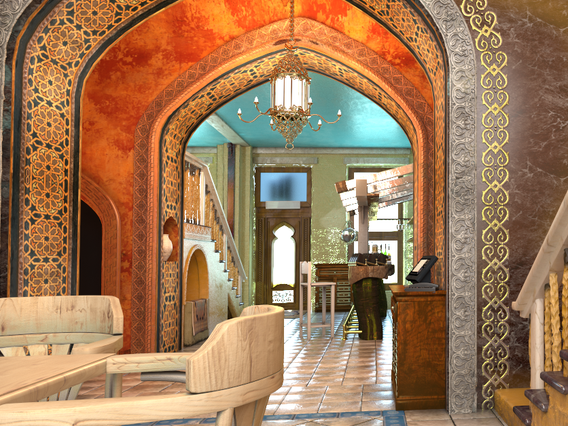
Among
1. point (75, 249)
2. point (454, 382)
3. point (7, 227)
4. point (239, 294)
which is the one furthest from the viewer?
point (239, 294)

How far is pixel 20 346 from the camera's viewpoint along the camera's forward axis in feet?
9.51

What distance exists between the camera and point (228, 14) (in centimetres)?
849

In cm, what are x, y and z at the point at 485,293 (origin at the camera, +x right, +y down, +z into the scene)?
(173, 70, 477)

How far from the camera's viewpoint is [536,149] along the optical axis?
481 cm

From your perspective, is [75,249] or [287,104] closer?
[75,249]

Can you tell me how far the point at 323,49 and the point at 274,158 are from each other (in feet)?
26.3

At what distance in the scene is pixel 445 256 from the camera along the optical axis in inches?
194

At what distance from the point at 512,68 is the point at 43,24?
4.05 metres

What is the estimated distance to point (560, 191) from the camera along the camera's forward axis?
4.74 meters

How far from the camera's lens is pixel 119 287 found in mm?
8575

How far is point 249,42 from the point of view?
8.52 metres

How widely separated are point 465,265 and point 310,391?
2.18m

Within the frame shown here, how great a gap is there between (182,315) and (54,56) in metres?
4.67

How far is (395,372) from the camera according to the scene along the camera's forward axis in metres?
5.50

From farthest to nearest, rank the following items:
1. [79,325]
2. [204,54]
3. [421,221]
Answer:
1. [204,54]
2. [421,221]
3. [79,325]

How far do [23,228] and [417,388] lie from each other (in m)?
3.63

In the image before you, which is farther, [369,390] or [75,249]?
[75,249]

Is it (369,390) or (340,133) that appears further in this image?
(340,133)

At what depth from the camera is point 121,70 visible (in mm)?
8817

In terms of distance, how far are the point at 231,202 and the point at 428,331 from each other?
11.3 m

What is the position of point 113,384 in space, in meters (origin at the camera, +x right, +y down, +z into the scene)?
(-0.69, 0.74, 2.70)

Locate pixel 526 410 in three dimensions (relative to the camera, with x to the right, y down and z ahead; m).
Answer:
(1.70, 1.39, 3.76)
